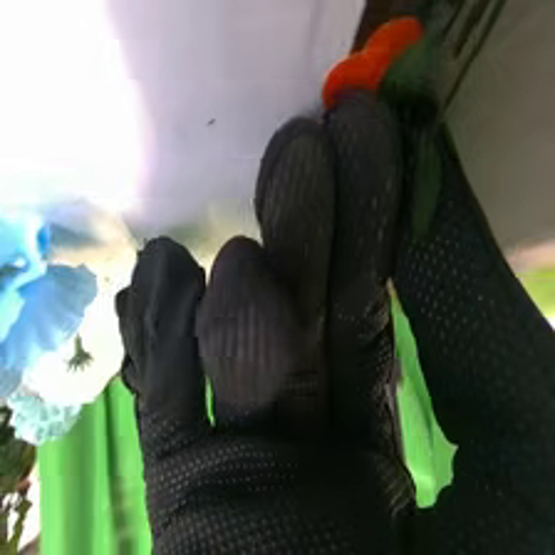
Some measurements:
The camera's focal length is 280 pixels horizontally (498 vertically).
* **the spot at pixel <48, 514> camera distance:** 1051 mm.
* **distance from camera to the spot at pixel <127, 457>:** 1128 mm.
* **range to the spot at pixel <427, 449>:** 1181 mm.
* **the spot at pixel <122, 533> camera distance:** 1082 mm.
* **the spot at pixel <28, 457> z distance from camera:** 2216 mm.
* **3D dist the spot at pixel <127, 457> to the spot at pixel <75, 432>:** 206 mm.
